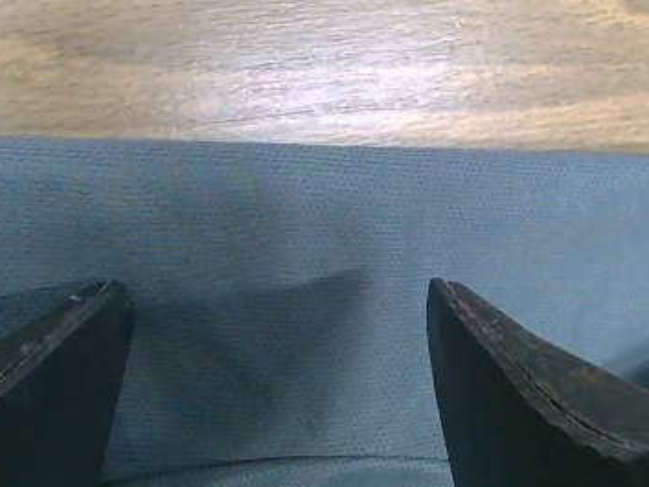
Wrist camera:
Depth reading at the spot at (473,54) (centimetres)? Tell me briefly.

Maybe 17.5 centimetres.

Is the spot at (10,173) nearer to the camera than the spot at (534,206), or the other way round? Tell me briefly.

Should be the spot at (10,173).

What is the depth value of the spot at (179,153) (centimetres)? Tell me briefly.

Roughly 15.3 centimetres.

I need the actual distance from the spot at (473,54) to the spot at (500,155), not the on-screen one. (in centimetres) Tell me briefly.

Roughly 2.6 centimetres.

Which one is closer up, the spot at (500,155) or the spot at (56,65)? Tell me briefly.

Should be the spot at (56,65).

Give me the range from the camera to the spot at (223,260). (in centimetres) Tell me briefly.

About 16.0 centimetres.

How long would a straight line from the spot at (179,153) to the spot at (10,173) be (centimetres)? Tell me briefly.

About 3.4 centimetres.

